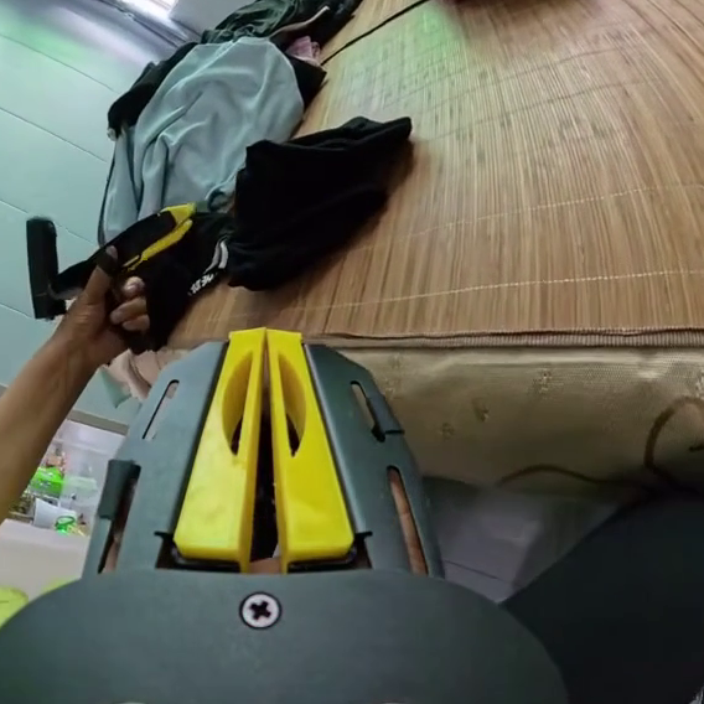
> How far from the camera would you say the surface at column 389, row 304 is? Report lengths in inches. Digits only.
12.4
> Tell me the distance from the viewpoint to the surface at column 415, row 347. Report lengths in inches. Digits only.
11.2
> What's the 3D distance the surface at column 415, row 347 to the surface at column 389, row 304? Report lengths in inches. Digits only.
2.1
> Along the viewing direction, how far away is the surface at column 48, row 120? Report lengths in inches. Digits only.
49.3
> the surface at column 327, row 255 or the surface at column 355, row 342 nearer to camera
surface at column 355, row 342
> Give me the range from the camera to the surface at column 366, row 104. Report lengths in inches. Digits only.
19.4
